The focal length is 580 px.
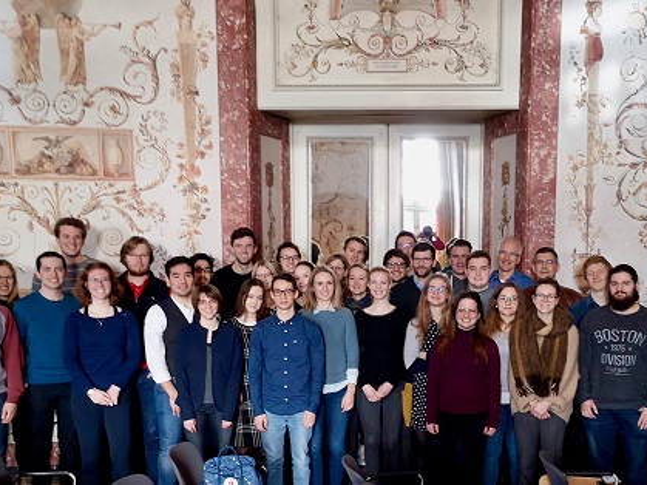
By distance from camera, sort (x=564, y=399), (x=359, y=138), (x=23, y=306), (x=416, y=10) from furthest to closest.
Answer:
(x=359, y=138), (x=416, y=10), (x=23, y=306), (x=564, y=399)

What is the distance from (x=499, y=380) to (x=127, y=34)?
389 centimetres

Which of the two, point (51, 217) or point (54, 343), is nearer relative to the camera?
point (54, 343)

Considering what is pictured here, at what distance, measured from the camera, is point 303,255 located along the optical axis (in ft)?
18.7

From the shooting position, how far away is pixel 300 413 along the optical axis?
11.6 ft

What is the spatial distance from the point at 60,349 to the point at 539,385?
3038mm

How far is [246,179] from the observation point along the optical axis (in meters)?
4.87

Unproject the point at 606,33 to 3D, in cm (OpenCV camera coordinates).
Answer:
(224, -166, 435)

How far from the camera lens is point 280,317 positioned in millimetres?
3530

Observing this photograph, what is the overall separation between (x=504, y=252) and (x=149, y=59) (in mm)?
3204

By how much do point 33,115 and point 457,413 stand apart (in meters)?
3.99

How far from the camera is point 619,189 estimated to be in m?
4.44

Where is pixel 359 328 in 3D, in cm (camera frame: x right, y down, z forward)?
(23, 55, 365)

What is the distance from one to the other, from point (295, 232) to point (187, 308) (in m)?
2.09

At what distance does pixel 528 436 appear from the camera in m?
3.40

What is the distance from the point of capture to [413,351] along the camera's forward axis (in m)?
3.58

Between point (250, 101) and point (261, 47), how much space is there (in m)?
0.47

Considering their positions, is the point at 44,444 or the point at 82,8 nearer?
the point at 44,444

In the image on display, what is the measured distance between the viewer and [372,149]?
5.63 metres

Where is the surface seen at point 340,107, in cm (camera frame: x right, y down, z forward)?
(15, -114, 488)

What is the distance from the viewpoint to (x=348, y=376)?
3604 mm

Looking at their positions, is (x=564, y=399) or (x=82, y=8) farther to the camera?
(x=82, y=8)

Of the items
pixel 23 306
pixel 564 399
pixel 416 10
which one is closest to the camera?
pixel 564 399
